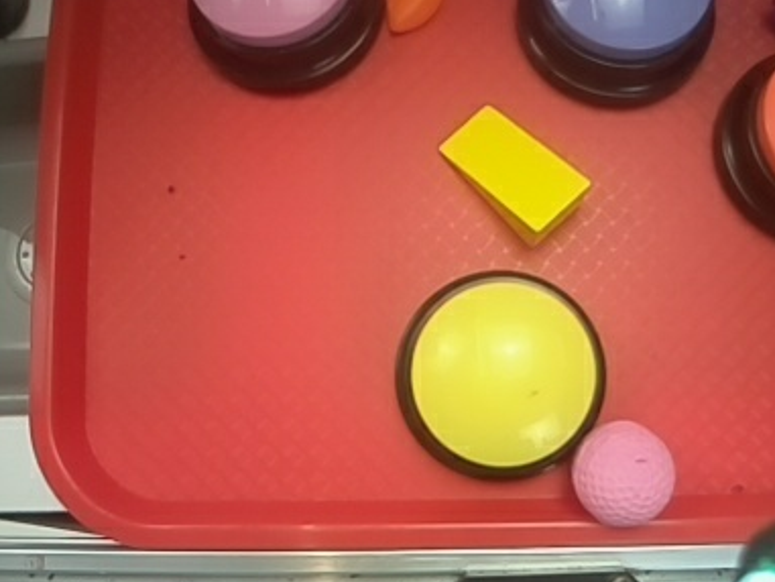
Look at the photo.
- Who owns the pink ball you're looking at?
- I can't tell from the picture who owns it.
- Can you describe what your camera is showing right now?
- I see a red tray holding several colourful domed buttons with black bases, a yellow rectangular block and a dimpled pink ball.
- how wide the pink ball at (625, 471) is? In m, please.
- Approximately 0.042 m.
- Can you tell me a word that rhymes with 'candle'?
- 'Handle' rhymes with 'candle'.
